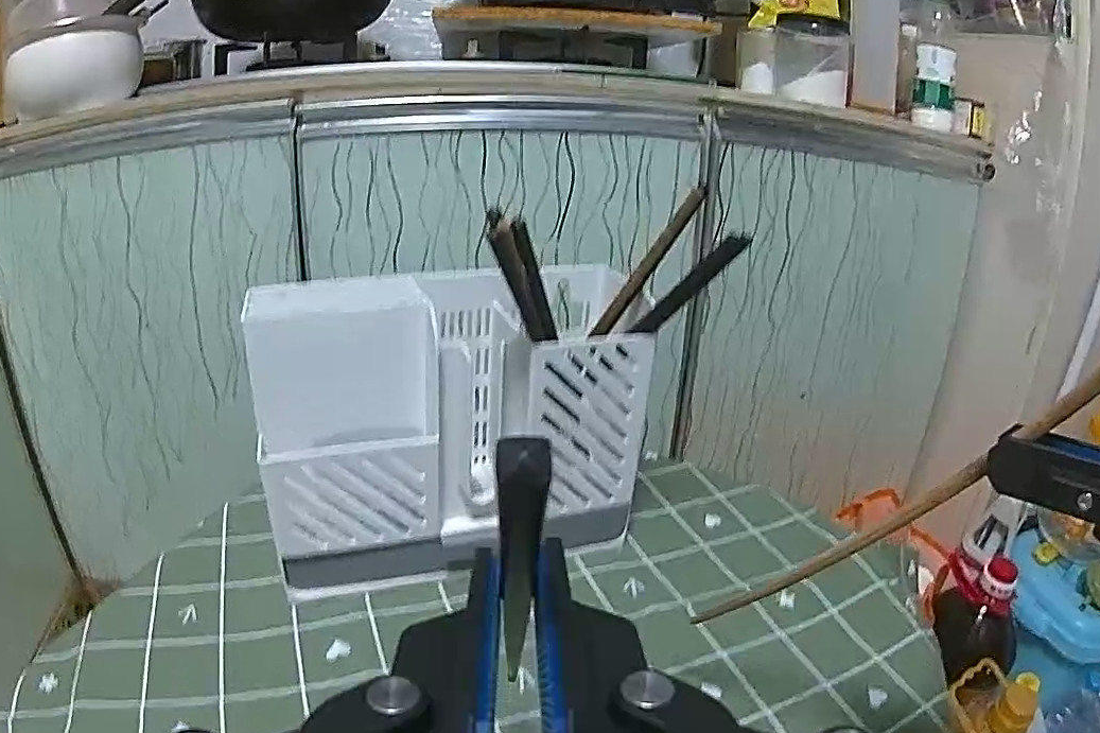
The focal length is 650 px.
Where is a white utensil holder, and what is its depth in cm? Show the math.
Location: (390, 390)
Opposite edges: (260, 444), (647, 397)
Span in the image = √((647 - 260)² + (444 - 397)²) = 390 px
True span ≈ 23.9 cm
Distance from the camera = focal length × true span / span in the image = 650 × 23.9 / 390 = 39.8 cm
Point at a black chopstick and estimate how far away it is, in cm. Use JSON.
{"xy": [732, 246], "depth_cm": 34.0}
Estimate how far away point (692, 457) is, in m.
0.838
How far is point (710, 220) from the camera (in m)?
0.695
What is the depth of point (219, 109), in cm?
60.3
